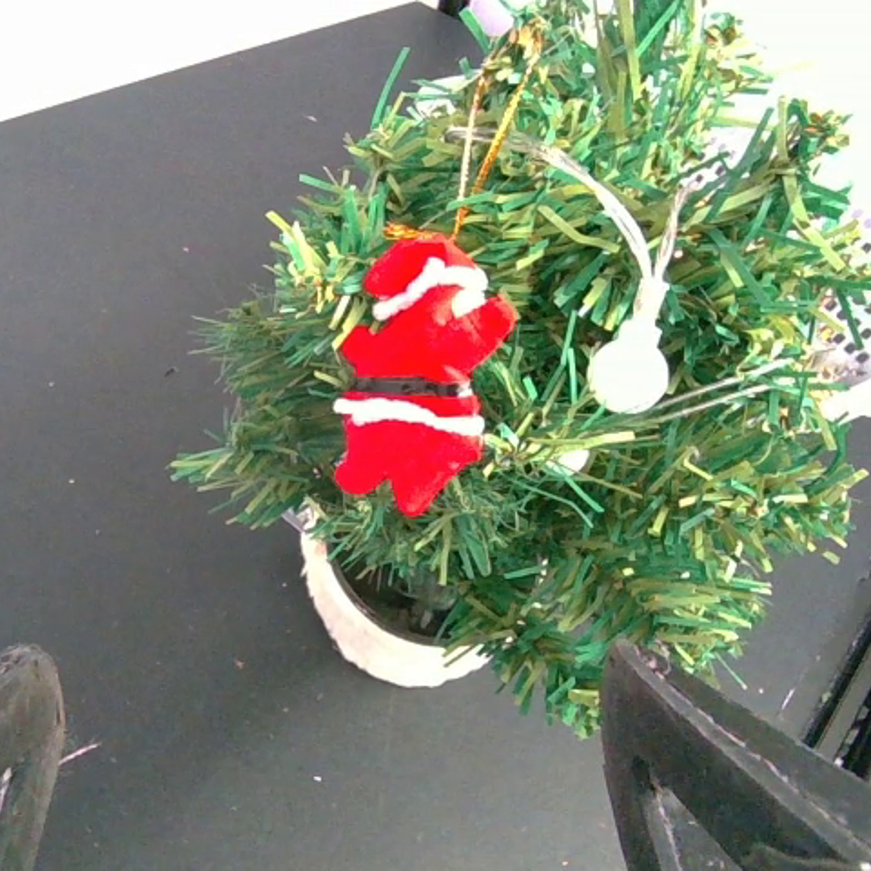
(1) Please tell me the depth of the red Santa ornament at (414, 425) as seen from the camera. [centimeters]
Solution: 14.5 centimeters.
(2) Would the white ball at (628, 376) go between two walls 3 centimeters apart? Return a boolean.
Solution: True
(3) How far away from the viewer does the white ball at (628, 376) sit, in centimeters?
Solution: 13.9 centimeters.
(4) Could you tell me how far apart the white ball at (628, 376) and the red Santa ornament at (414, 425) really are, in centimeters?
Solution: 4.3 centimeters.
